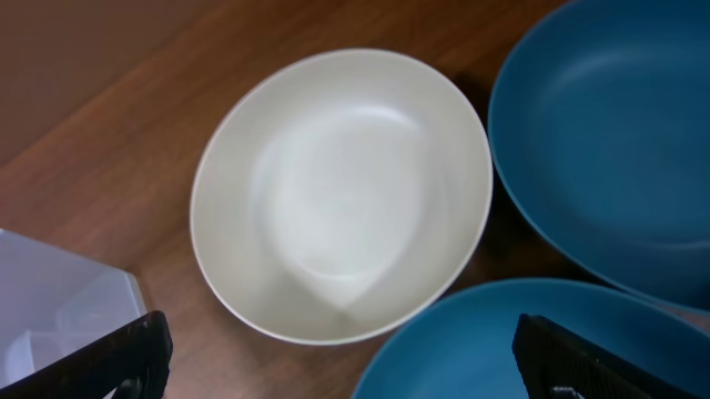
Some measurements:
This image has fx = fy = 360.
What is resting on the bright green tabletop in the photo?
The tabletop is not green but brown, and there are bowls on it.
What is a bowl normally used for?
Holding food
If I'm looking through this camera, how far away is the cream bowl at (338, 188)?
About 280 mm.
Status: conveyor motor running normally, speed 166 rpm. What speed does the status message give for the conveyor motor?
The conveyor motor's speed is 166 rpm.
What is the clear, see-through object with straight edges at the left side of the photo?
It looks like a clear plastic container.
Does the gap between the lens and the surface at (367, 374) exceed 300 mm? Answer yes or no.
No.
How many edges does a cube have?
Twelve edges
